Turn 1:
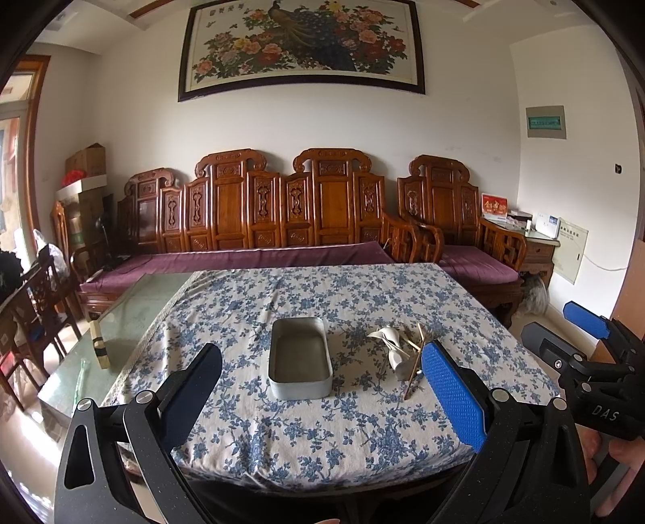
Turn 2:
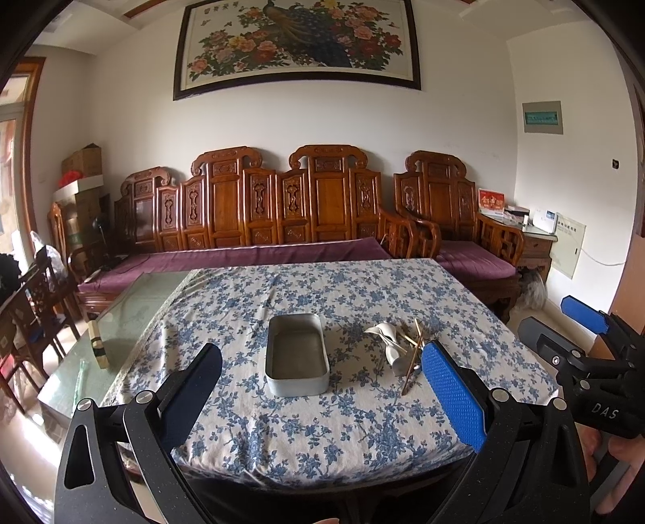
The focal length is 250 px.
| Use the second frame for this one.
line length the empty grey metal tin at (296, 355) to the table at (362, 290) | 35.4 cm |
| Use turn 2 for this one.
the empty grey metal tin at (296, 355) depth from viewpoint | 54.5 cm |
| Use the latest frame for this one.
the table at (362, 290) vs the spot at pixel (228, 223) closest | the table at (362, 290) |
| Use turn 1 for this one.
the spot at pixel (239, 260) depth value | 140.5 cm |
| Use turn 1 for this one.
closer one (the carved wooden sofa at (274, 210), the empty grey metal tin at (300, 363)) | the empty grey metal tin |
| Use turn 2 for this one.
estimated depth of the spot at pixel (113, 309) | 67.9 cm |
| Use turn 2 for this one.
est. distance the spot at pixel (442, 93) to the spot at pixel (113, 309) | 236.9 cm |
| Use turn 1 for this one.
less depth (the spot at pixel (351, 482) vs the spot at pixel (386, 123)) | the spot at pixel (351, 482) |
